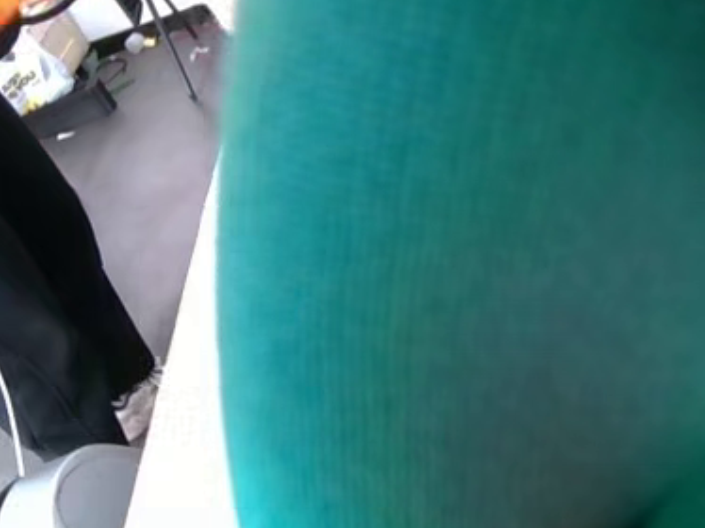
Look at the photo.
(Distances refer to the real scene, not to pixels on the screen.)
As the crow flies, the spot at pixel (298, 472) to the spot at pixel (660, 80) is 1.5 inches.
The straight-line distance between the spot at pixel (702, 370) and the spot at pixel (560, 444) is 0.5 inches.
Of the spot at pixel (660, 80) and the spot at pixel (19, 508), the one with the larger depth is the spot at pixel (19, 508).
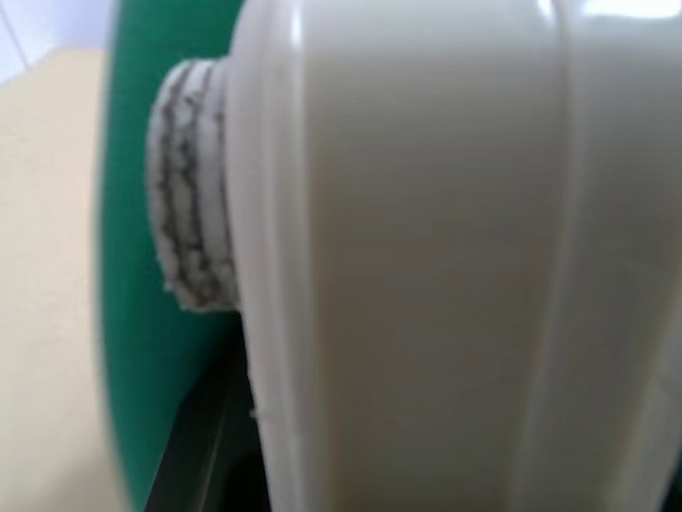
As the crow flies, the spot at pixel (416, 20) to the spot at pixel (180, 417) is 2.0 inches.
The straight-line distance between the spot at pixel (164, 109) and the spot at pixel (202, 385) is 1.3 inches.
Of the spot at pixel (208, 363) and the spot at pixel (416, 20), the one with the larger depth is the spot at pixel (208, 363).
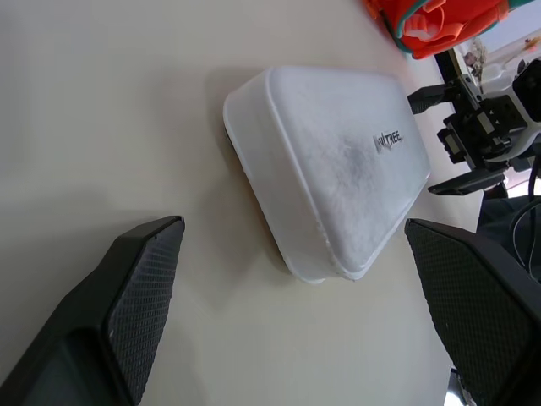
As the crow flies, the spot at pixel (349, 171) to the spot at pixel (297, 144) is 1.1 inches.
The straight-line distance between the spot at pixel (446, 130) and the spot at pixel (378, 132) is 6.3 inches.
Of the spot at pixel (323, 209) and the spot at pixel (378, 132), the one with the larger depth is the spot at pixel (378, 132).
